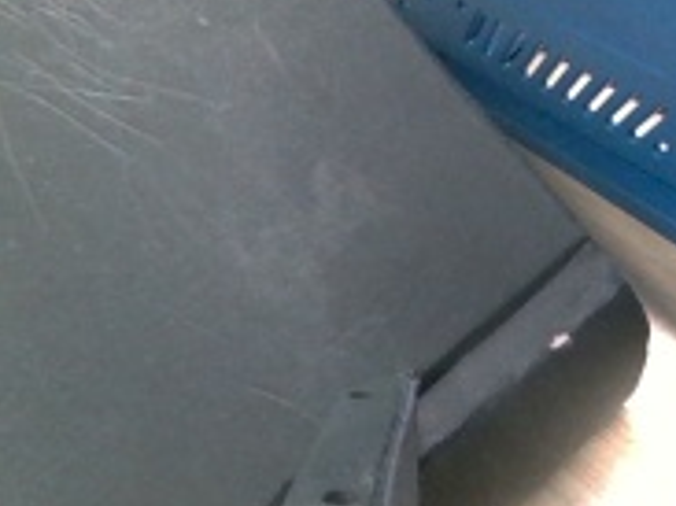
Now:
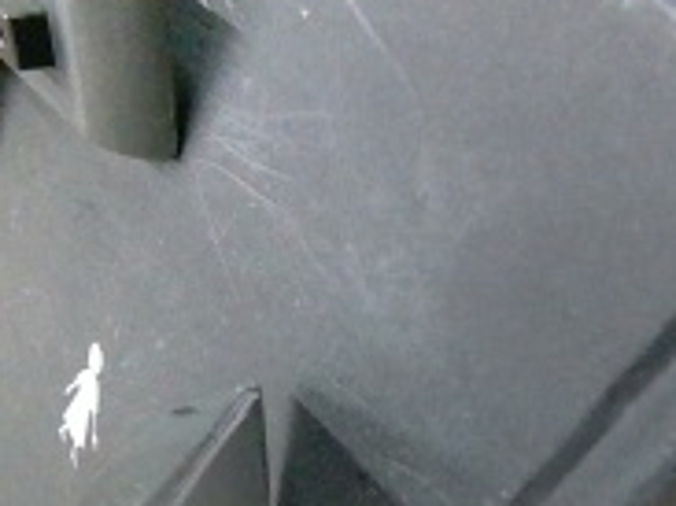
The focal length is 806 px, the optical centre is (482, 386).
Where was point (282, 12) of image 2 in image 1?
moved
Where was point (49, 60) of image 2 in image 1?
moved
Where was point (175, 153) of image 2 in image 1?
moved
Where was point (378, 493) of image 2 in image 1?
moved
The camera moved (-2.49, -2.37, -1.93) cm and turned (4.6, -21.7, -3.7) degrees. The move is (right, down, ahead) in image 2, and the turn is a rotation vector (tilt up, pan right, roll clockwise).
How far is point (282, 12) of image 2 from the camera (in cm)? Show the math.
Same point in image 1: it moved, so can't triangulate
Estimated depth ≈ 10.0 cm
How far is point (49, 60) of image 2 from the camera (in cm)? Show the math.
Same point in image 1: it moved, so can't triangulate
Estimated depth ≈ 11.0 cm
